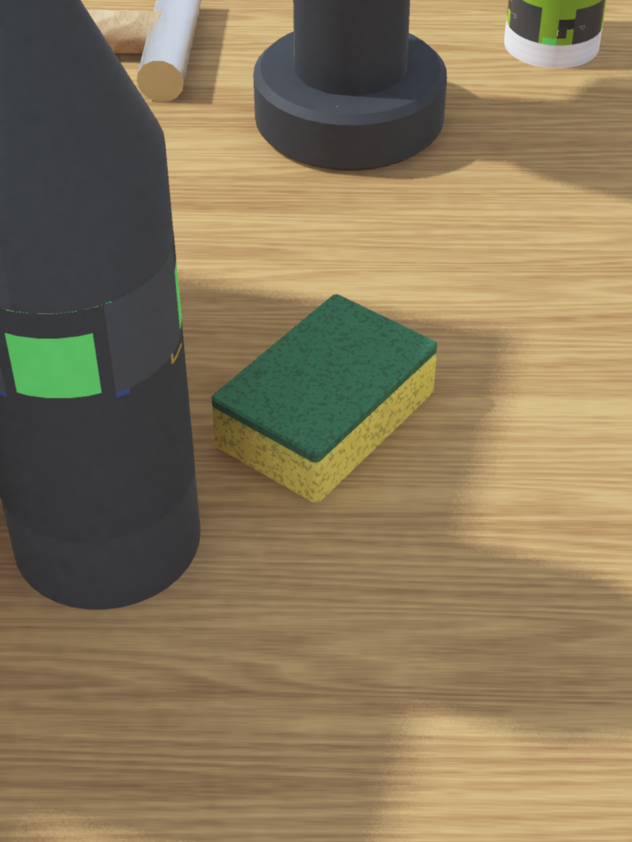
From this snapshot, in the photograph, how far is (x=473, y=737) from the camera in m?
0.509

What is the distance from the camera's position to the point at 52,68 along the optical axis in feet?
1.335

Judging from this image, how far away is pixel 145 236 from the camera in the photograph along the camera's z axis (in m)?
0.446

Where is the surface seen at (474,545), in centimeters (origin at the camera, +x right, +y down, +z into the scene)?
(6.4, 5.1, 57.4)

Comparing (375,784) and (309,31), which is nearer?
(375,784)

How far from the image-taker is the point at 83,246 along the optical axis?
431 mm

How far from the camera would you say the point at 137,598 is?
1.807ft

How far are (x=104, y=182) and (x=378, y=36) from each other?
34.6 cm

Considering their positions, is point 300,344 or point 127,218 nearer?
point 127,218

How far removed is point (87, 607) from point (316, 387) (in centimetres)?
13.2

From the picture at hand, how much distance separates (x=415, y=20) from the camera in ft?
2.888

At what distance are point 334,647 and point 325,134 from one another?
1.033ft

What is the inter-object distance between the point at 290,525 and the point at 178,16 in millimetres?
383

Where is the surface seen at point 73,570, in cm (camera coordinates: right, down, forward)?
(-9.2, 5.6, 53.5)

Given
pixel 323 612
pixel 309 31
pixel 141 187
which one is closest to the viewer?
pixel 141 187

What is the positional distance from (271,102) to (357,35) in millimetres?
60

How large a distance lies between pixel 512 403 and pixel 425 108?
200 millimetres

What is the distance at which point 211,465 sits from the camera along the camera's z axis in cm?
60.6

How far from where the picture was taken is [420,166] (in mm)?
766

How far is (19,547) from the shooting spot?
1.790 feet

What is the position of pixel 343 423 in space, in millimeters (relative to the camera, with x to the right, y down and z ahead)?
(11, 1, 580)

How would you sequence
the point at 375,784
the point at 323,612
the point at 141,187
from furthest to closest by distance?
the point at 323,612, the point at 375,784, the point at 141,187
